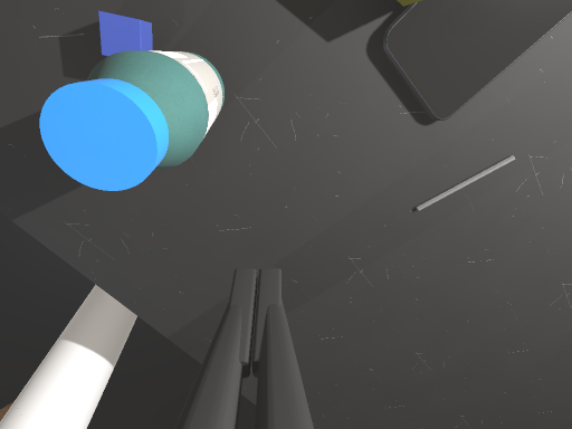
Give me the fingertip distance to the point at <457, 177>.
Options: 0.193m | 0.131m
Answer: 0.193m
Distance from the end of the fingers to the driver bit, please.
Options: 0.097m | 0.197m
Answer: 0.197m
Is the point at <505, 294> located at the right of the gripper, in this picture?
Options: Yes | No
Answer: Yes
